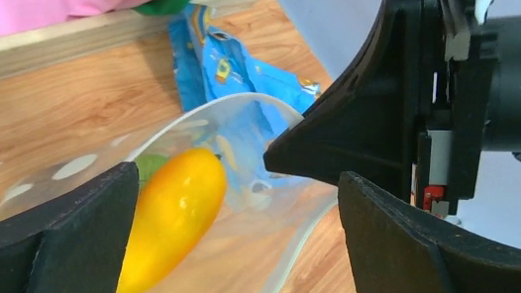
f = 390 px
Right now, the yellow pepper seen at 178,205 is 13.4 centimetres from the gripper tips.
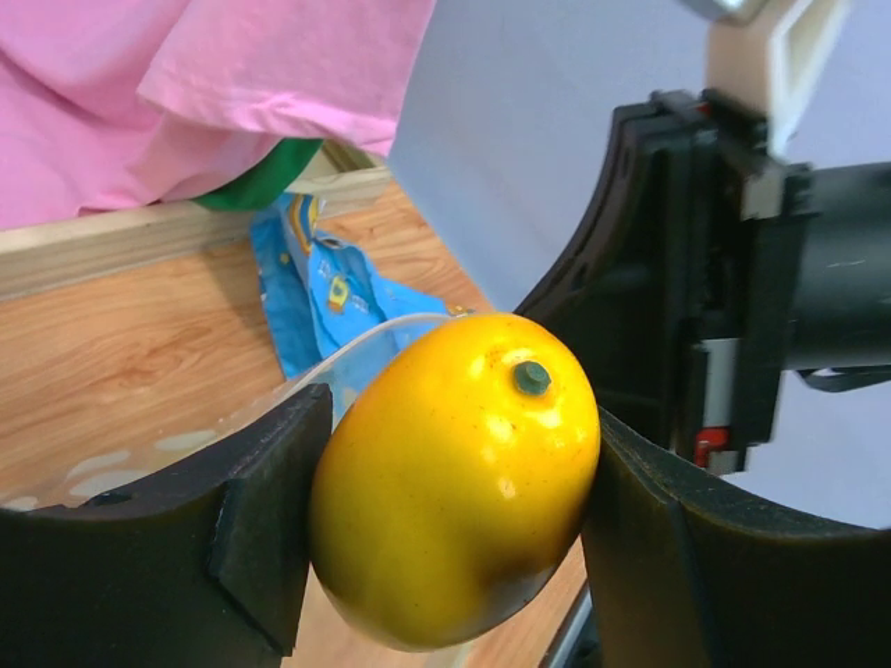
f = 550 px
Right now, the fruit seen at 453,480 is 5.4 centimetres from the gripper tips.
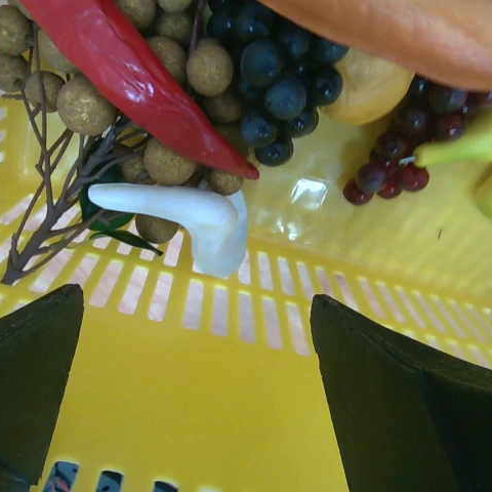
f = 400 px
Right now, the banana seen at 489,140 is 19.0 centimetres from the gripper tips.
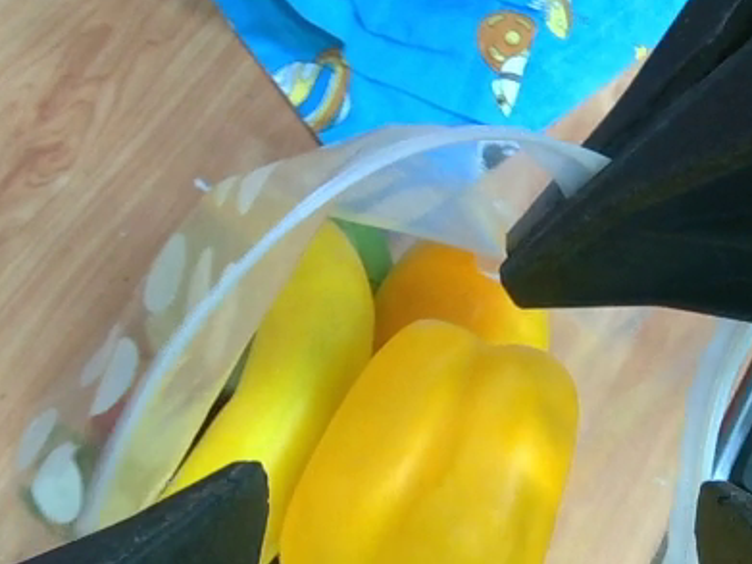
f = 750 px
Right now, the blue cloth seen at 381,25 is 31.4 centimetres from the gripper tips.
